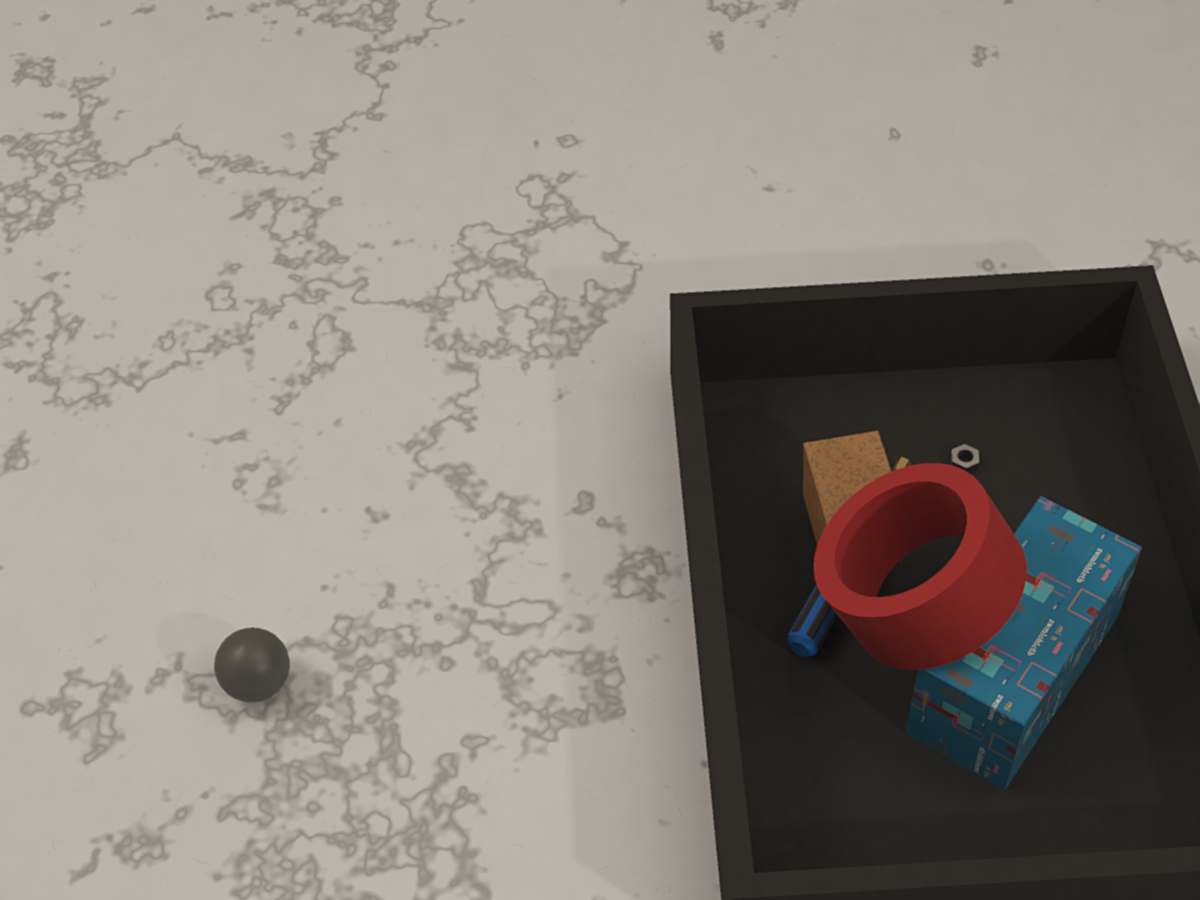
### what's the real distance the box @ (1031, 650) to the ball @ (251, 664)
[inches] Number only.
16.7

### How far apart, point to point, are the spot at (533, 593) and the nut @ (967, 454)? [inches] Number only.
11.1

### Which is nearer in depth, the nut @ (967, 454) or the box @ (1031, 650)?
box

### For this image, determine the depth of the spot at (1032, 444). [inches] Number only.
44.2

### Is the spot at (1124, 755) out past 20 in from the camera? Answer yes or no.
yes

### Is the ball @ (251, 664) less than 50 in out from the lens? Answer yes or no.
yes

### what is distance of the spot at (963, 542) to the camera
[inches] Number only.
36.1

